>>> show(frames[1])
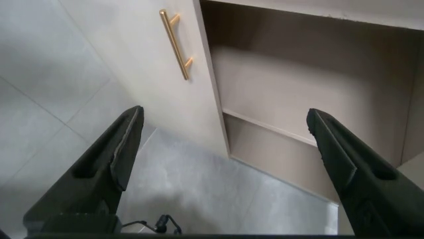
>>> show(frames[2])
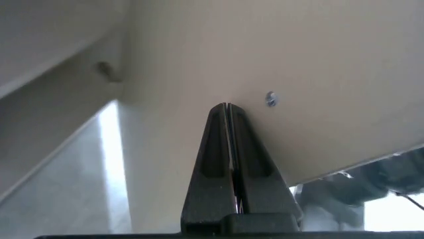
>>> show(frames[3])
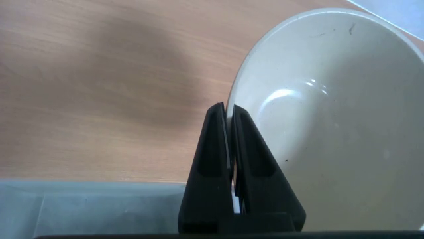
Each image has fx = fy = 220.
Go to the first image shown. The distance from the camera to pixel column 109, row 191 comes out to 8.2 cm.
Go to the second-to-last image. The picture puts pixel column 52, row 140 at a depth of 50.8 cm.
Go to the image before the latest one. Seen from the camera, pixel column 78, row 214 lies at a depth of 55.2 cm.
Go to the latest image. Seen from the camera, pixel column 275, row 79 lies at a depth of 14.8 cm.
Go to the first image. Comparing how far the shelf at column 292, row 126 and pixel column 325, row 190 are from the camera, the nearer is the shelf at column 292, row 126.
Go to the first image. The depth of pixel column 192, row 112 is 62.4 cm.
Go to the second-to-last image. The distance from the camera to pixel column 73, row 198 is 56.3 cm.
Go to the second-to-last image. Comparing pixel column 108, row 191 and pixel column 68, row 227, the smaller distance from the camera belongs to pixel column 68, row 227.
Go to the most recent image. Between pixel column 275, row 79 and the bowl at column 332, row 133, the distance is 6.1 cm.
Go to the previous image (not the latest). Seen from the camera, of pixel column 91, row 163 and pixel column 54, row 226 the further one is pixel column 91, row 163.
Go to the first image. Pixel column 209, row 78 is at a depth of 44.7 cm.
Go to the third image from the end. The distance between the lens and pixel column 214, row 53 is 65.7 cm.
